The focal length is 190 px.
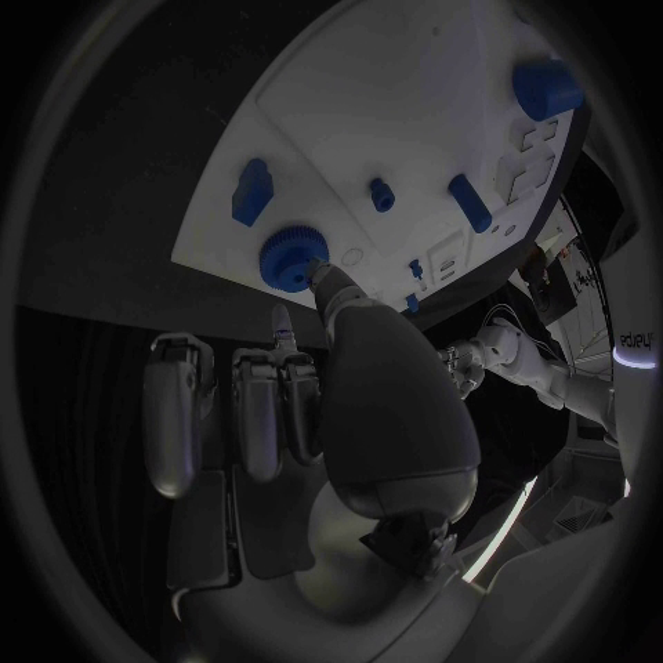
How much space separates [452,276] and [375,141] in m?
0.29

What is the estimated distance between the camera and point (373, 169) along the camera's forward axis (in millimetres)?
90

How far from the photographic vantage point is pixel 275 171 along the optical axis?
0.293 ft

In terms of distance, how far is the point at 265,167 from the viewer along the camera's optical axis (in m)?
0.08

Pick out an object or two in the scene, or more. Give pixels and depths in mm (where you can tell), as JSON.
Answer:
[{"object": "board", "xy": [387, 112]}, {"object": "wheel", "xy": [292, 256], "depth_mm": 132}]

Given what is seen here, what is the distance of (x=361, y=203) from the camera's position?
0.11m

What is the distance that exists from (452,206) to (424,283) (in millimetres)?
150

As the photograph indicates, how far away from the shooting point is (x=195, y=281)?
141mm

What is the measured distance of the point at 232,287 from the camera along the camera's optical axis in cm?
16.7

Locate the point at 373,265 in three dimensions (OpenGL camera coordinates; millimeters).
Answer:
(56, 61, -208)

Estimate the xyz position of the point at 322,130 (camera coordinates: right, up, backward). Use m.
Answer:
(-0.002, 0.074, -0.066)

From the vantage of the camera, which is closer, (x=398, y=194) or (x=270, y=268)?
(x=398, y=194)

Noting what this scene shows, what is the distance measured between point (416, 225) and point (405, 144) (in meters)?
0.07

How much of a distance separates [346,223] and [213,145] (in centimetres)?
10.5

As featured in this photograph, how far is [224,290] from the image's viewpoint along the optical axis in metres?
0.17

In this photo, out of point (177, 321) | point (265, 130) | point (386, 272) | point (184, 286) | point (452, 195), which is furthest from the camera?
point (386, 272)

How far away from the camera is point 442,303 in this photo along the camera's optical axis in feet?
1.46

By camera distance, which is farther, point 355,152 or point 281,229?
point 281,229
